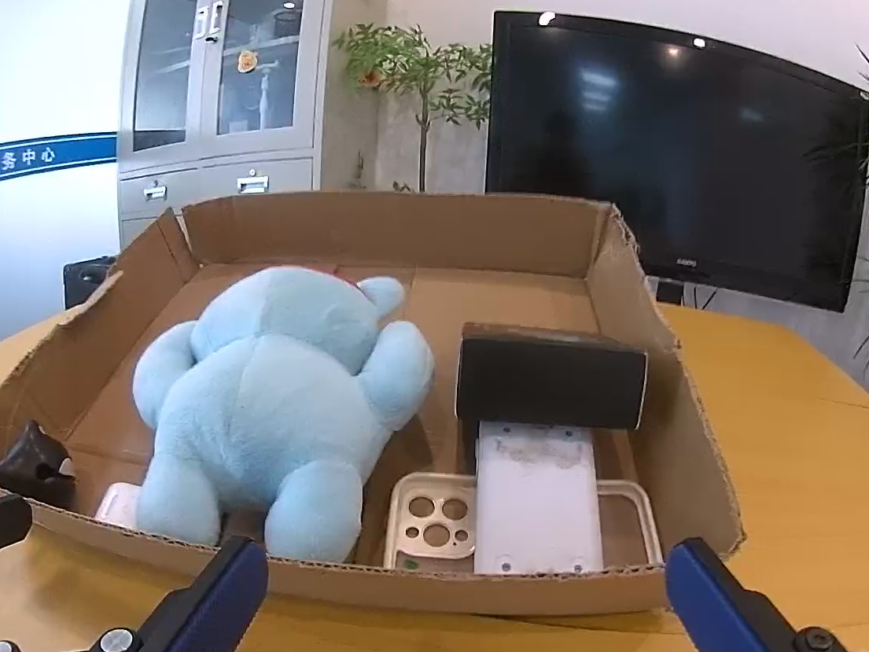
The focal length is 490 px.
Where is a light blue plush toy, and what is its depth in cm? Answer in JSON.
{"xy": [273, 402], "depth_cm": 22.5}
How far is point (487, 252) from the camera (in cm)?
46.0
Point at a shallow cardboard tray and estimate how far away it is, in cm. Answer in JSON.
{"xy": [527, 594], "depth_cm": 19.5}
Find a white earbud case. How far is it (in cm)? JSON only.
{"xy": [119, 502], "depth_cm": 22.8}
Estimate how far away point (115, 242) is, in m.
1.374
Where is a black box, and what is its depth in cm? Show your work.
Position in the image: (549, 380)
Edges: (457, 380), (647, 384)
Size in the image = √((647 − 457)² + (384 − 380)²) = 190 px
Real size ≈ 10.4 cm
Depth = focal length × real size / size in the image = 490 × 10.4 / 190 = 26.8 cm
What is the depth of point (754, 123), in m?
1.002
